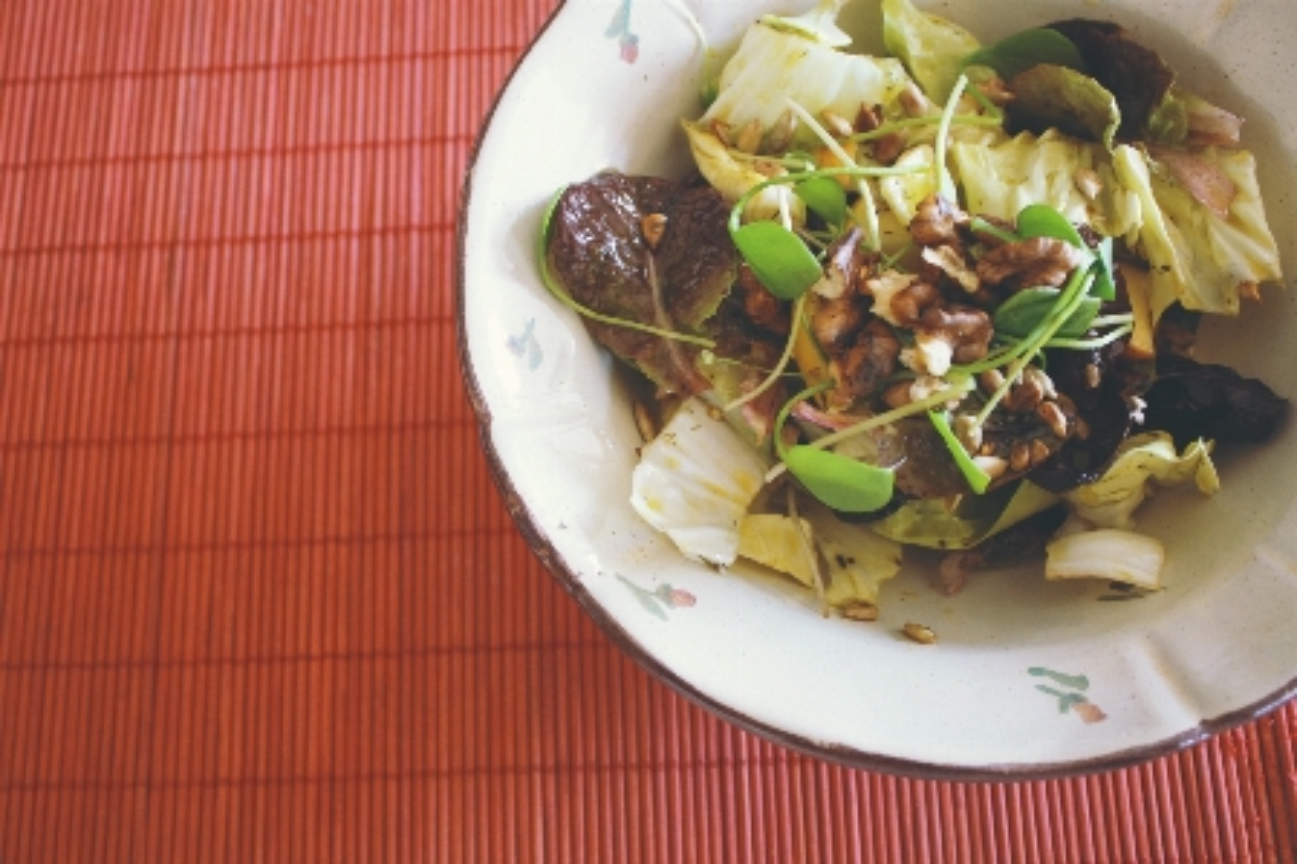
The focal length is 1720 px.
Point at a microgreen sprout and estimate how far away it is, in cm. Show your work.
Position in the image: (833, 469)
Endpoints: (775, 420), (879, 507)
Size in pixels = √((879 - 775)² + (507 - 420)²) = 136 px
Real size ≈ 3.4 cm
Distance = focal length · real size / size in pixels = 1720 · 3.4 / 136 = 43.0 cm
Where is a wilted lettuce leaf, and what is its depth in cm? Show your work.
Position in the image: (645, 273)
Endpoints: (599, 174), (703, 388)
Size in pixels = √((703 - 599)² + (388 - 174)²) = 238 px
Real size ≈ 6.3 cm
Distance = focal length · real size / size in pixels = 1720 · 6.3 / 238 = 45.5 cm
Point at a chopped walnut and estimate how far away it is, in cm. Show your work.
Position in the image: (1029, 264)
Endpoints: (977, 270), (1081, 255)
Size in pixels = √((1081 - 977)² + (270 - 255)²) = 105 px
Real size ≈ 2.6 cm
Distance = focal length · real size / size in pixels = 1720 · 2.6 / 105 = 42.6 cm
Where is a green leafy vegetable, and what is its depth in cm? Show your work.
Position in the image: (1200, 235)
Endpoints: (1133, 148), (1237, 313)
Size in pixels = √((1237 - 1133)² + (313 - 148)²) = 195 px
Real size ≈ 5.2 cm
Distance = focal length · real size / size in pixels = 1720 · 5.2 / 195 = 45.9 cm
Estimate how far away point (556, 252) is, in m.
0.45
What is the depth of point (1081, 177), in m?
0.47
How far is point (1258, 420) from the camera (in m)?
0.45
